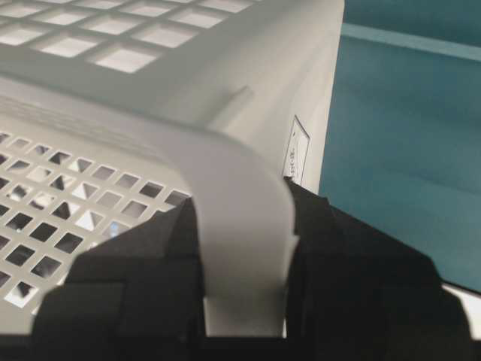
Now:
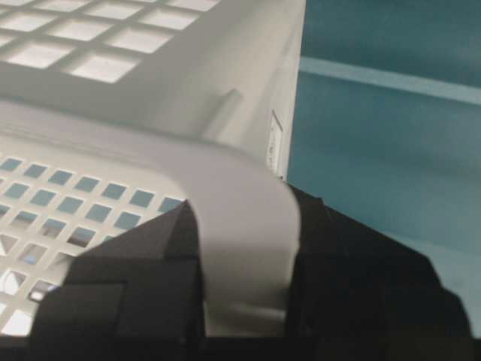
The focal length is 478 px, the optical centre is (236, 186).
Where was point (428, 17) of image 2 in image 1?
out of view
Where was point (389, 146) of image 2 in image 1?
[462, 110]
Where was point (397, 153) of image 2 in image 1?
[468, 117]
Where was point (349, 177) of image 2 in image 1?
[424, 138]
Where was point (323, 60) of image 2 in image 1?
[410, 34]
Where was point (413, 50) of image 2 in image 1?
out of view
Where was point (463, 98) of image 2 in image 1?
out of view
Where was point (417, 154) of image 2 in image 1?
out of view
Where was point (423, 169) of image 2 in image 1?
out of view
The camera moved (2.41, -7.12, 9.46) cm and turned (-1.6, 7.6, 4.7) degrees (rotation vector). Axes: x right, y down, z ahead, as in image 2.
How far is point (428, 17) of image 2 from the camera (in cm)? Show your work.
Same point in image 1: out of view, so can't triangulate
Depth by eye ≈ 34.5 cm
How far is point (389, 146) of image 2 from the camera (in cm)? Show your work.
Same point in image 1: (462, 110)
Lens distortion: small
With the camera's turn undone = (462, 110) rotated by (1.6, -7.6, -4.7) degrees = (383, 85)
Shift in y = 85 - 146 = -61 px
Pixels from centre = 85 - 186 = -101 px
Depth = (focal length · move down - pixels from centre · move ahead) / shift = (478 · (-7.12) - (-101) · 9.46) / (-61) = (-3403.36 - (-955.46)) / (-61) = -2447.9 / (-61) = 40.1 cm
